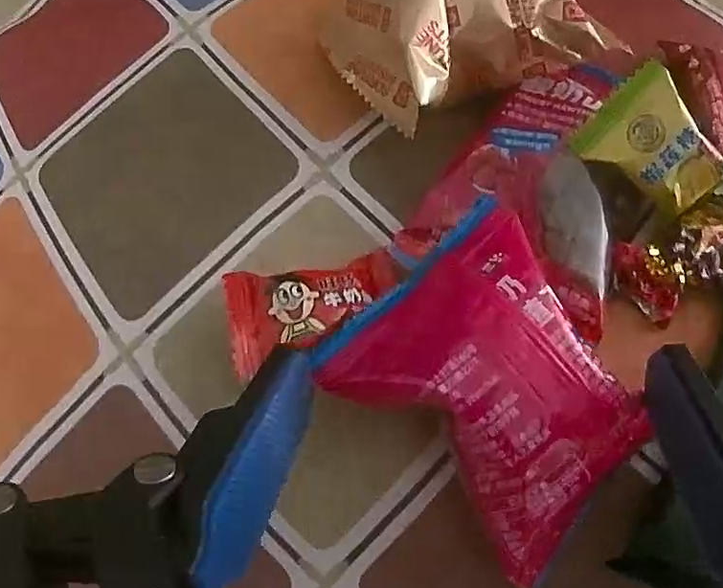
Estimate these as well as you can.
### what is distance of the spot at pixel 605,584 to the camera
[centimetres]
12.1 centimetres

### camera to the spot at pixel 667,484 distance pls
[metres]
0.119 metres

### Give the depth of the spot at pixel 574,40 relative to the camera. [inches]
5.2 inches

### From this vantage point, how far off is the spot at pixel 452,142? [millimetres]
160 millimetres

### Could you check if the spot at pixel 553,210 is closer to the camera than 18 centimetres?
Yes

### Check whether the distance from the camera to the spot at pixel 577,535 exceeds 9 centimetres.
Yes

